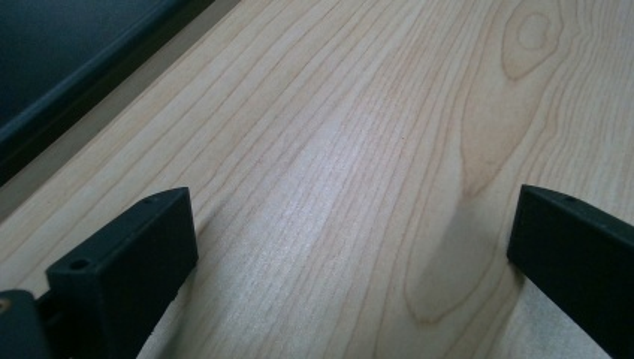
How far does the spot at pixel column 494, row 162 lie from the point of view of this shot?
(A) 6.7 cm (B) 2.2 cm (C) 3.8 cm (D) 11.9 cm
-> (D) 11.9 cm
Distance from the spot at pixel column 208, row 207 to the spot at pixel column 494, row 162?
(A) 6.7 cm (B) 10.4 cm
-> (B) 10.4 cm
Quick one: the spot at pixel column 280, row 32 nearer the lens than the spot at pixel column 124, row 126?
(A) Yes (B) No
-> (B) No
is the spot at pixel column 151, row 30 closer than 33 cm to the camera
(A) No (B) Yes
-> (B) Yes
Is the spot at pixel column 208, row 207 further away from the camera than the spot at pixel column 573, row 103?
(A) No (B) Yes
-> (A) No
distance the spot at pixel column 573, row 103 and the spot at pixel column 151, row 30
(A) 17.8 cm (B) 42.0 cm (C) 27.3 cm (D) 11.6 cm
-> (A) 17.8 cm
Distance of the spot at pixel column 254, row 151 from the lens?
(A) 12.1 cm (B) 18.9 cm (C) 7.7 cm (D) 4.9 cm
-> (A) 12.1 cm
